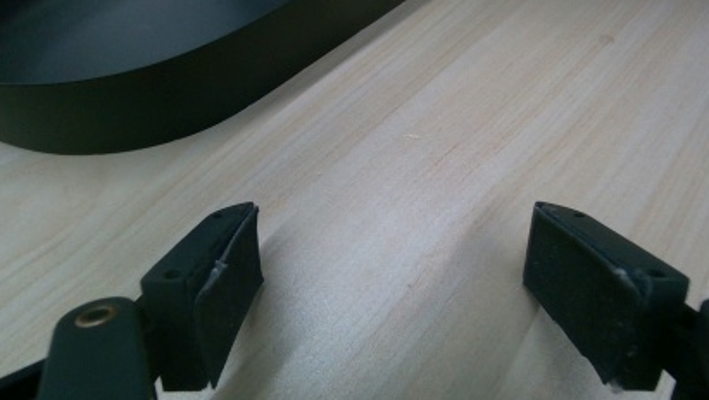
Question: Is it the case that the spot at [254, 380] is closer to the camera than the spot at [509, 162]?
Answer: yes

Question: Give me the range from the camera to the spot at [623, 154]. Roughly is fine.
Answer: approx. 13 cm

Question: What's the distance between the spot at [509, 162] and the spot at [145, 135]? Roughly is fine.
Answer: approx. 12 cm

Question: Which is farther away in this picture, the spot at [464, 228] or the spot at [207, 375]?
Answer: the spot at [464, 228]

